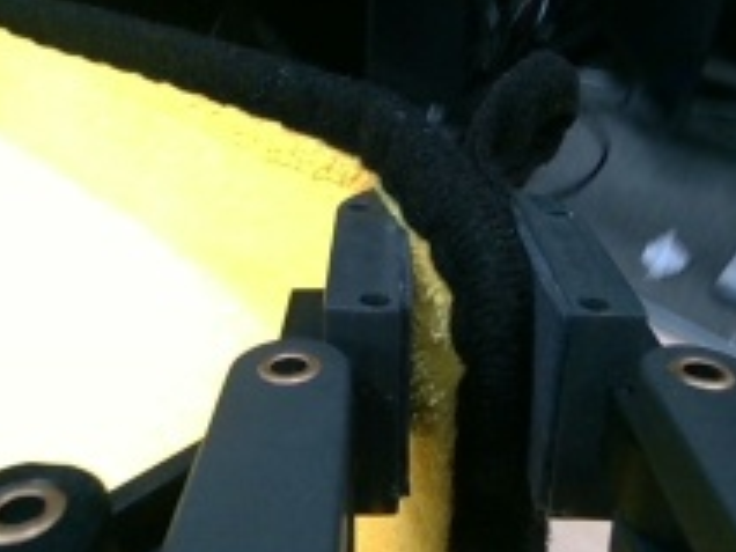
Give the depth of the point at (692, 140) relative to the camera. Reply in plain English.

I'd estimate 65.5 inches.

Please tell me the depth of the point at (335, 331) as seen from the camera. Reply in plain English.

2.9 inches.

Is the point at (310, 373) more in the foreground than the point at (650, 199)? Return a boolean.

True

